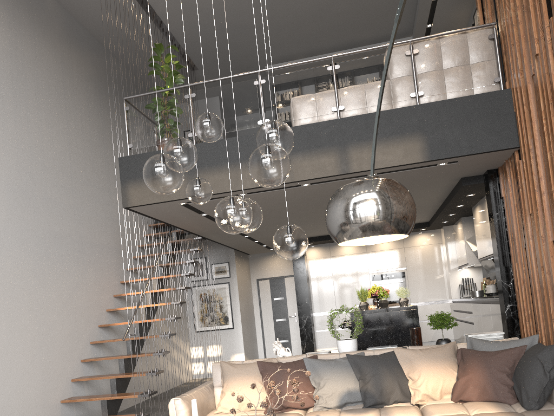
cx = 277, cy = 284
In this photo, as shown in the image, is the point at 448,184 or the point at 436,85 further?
the point at 448,184

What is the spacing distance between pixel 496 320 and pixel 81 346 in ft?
17.8

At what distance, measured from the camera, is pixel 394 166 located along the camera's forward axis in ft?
16.2

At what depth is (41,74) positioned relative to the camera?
20.4 ft

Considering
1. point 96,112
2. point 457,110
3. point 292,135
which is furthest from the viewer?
point 96,112

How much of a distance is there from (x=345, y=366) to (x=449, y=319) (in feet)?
3.89

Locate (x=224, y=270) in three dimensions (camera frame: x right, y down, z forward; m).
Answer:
(-1.11, -0.31, 10.05)

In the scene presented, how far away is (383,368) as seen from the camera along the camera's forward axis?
414cm

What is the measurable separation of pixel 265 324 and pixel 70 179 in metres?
5.71

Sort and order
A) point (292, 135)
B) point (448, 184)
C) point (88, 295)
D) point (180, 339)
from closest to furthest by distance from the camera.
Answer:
point (292, 135) → point (448, 184) → point (88, 295) → point (180, 339)

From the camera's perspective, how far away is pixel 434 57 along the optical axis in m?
4.97

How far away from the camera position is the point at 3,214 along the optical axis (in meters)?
5.27

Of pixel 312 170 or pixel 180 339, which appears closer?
pixel 312 170

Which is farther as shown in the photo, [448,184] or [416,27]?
[416,27]

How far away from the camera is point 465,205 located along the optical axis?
23.1ft

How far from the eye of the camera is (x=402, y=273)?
947cm

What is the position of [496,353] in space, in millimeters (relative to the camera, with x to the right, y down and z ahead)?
(1789, 560, 3862)

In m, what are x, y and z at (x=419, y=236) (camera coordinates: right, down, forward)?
(2.83, -0.96, 9.44)

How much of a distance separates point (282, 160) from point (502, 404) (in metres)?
2.54

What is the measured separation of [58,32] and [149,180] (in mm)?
5505

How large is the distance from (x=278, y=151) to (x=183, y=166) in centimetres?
75

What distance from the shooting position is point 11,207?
540 centimetres

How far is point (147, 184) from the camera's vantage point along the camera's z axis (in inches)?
107
